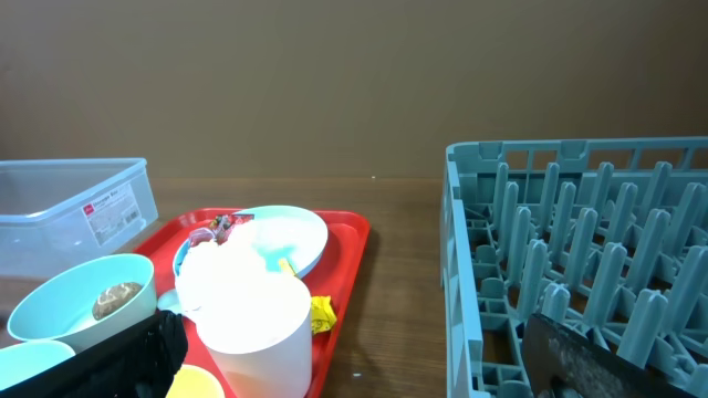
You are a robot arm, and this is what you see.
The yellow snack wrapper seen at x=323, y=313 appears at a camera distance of 13 in.
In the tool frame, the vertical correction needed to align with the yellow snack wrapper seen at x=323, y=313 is 6 in down.
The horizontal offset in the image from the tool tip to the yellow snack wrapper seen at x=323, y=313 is 1 in left.
